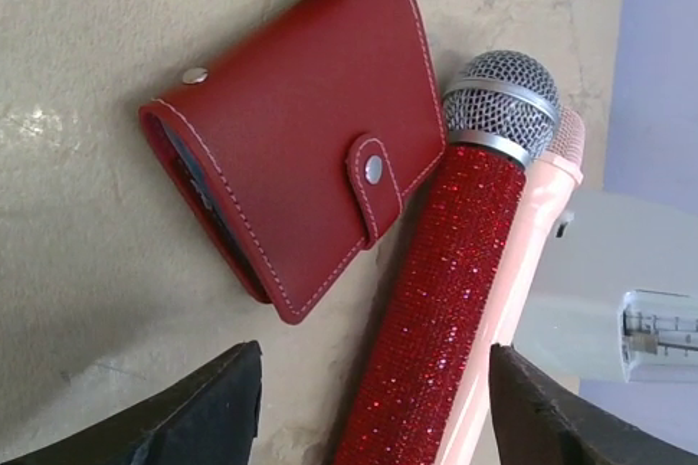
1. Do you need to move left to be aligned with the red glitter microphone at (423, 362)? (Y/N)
N
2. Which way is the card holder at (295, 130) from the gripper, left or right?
left
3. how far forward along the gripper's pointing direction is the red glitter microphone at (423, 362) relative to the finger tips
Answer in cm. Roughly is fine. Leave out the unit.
4
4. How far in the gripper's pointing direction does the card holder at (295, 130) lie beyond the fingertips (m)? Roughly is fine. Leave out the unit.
0.05
